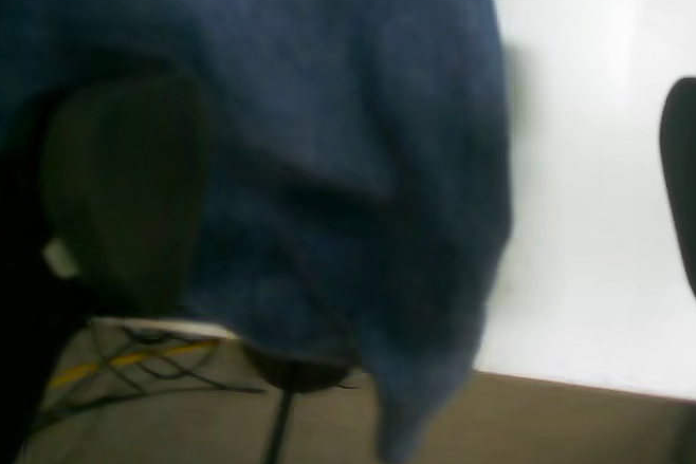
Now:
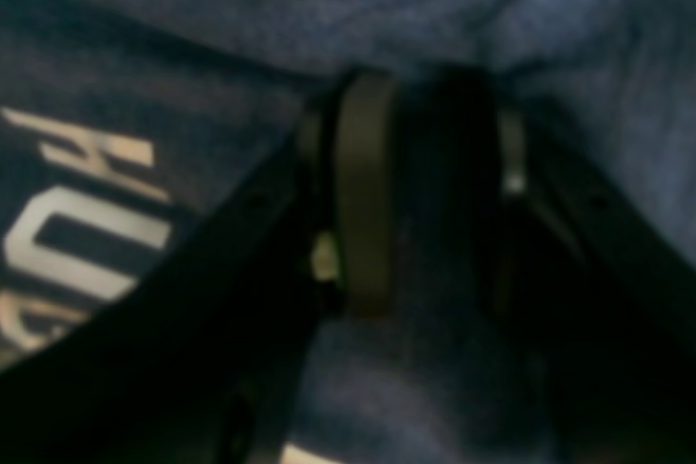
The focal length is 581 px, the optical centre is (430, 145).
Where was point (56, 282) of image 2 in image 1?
out of view
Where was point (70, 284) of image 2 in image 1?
out of view
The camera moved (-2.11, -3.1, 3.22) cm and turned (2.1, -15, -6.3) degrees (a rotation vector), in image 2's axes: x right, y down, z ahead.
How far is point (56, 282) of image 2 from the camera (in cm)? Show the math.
Same point in image 1: out of view, so can't triangulate
Estimated depth ≈ 12.8 cm
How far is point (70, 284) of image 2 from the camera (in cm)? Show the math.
Same point in image 1: out of view, so can't triangulate
Estimated depth ≈ 12.8 cm
